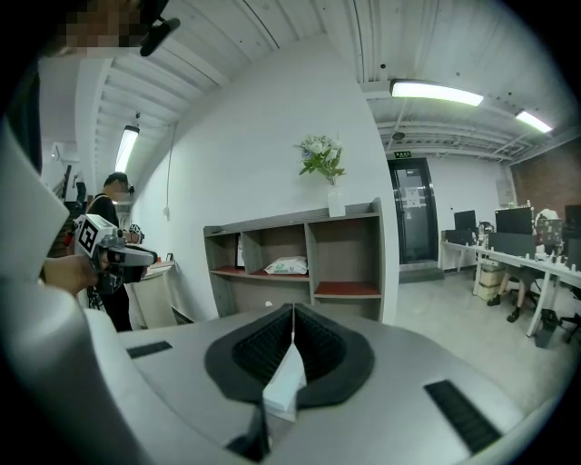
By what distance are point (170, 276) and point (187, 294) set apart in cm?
45.4

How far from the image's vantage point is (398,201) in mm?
2506

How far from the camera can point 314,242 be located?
57.0cm

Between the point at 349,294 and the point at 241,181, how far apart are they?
80.7 cm

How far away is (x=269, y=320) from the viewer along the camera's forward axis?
3.06 inches

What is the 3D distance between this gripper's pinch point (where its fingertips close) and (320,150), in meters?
0.436

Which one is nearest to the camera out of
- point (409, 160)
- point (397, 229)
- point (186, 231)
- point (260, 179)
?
point (397, 229)

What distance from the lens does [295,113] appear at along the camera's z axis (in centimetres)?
61.1

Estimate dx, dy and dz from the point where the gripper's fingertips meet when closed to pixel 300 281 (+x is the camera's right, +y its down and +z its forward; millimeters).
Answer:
(42, 181, 554)

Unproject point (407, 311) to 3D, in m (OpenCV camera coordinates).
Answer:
(1.834, 1.225, 1.655)

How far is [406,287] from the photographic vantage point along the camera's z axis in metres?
2.159

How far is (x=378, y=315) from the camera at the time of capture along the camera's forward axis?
425 millimetres

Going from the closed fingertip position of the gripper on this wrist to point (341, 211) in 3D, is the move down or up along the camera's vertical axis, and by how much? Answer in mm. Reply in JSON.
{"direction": "up", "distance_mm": 143}

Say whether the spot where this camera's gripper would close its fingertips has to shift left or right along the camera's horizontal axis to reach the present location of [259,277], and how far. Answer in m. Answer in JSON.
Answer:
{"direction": "left", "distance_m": 0.144}

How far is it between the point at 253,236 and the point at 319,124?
659mm

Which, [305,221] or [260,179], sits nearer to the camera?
[305,221]

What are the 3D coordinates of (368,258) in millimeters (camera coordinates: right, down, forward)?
(315, 98, 529)

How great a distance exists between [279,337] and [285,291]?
655 millimetres

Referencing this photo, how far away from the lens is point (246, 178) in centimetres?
74.8

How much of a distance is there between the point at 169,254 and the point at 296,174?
1.617 metres

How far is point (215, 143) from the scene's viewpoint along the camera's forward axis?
2.824 ft

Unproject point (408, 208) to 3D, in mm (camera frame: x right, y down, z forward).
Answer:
(2539, -580, 2454)

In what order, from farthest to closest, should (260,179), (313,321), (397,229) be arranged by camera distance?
(260,179), (397,229), (313,321)

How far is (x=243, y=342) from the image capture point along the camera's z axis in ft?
0.176

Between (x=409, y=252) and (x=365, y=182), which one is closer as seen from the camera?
(x=365, y=182)

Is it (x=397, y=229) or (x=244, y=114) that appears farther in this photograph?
(x=244, y=114)

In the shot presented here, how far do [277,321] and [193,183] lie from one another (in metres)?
1.330
